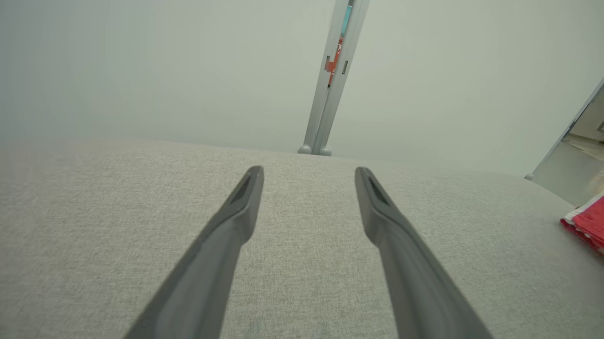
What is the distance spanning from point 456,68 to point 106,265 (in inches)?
33.48

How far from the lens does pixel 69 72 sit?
0.512 m

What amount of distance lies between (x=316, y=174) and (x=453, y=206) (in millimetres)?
205

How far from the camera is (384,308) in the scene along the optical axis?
0.597 feet

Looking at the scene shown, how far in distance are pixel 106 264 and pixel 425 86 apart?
781mm

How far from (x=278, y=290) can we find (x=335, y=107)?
564 mm

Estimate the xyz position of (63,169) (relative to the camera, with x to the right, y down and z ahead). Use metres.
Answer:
(-0.273, 0.010, 0.250)

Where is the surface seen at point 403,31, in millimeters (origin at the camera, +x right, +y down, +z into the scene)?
(260, -335, 586)

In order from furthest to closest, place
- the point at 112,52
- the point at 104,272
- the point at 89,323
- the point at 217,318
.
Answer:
1. the point at 112,52
2. the point at 104,272
3. the point at 89,323
4. the point at 217,318

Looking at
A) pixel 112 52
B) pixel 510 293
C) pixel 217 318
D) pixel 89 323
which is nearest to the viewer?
pixel 217 318

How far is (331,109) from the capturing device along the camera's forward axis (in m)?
0.670

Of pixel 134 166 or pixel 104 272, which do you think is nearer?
pixel 104 272

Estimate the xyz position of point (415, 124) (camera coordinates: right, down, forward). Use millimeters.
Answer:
(363, -121, 737)

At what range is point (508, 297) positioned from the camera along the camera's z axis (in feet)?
0.700

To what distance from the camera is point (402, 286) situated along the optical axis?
6.1 cm

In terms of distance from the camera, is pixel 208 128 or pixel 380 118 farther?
pixel 380 118

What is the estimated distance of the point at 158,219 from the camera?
0.213 m

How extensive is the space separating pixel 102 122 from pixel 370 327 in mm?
744

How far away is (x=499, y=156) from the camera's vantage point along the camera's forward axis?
87.5cm

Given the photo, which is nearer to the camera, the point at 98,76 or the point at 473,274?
the point at 473,274

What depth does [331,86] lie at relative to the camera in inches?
24.94

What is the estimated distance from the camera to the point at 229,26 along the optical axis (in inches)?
20.46

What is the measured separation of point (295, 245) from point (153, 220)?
0.443 feet
